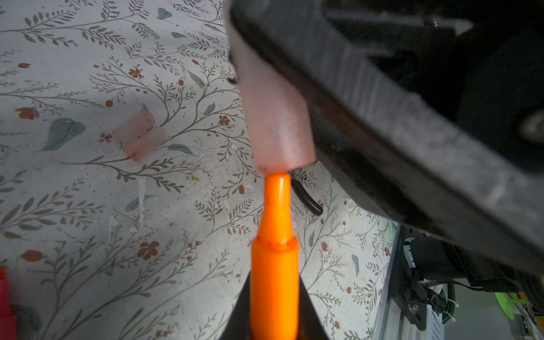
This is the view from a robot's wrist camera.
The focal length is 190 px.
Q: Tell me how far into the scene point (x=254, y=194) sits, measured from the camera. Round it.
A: 9 in
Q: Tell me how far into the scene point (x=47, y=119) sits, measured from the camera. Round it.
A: 6 in
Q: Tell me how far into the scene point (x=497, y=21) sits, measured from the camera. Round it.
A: 2 in
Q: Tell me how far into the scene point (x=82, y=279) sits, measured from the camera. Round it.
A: 5 in
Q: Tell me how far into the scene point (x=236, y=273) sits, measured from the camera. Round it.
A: 7 in
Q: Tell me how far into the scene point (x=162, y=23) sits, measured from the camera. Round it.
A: 11 in
